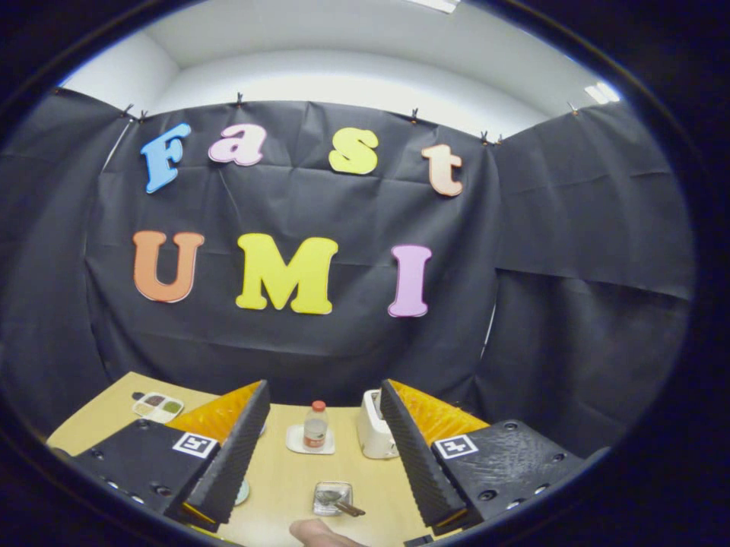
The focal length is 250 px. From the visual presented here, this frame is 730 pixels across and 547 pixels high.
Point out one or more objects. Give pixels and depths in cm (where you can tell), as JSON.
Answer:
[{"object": "white boxy appliance", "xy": [373, 437], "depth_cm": 46.7}, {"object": "pale wooden table", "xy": [286, 487]}, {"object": "small square clear dish", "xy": [333, 498]}, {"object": "white compartment tray", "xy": [158, 407], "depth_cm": 44.8}, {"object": "small bottle", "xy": [314, 426], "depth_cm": 45.5}]

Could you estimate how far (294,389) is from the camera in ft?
2.729

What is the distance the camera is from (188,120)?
0.645 metres

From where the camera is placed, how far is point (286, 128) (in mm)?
769

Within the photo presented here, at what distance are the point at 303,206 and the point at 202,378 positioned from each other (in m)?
0.877

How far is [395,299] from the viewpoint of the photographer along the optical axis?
89.0cm

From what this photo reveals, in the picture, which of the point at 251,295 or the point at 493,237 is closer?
the point at 251,295

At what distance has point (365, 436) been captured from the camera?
0.519 metres

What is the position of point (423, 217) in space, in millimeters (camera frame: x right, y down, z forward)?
(232, -246, 909)

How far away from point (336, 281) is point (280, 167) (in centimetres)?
52.4

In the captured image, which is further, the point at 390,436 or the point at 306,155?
the point at 306,155

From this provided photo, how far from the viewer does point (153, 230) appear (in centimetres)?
66.2

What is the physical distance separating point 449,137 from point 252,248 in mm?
1025

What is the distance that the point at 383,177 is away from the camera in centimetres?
87.4

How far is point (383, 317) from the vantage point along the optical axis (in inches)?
34.88

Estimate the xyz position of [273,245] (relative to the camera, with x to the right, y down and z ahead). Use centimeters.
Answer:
(-31.0, -11.4, 79.3)

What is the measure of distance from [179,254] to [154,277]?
159 mm
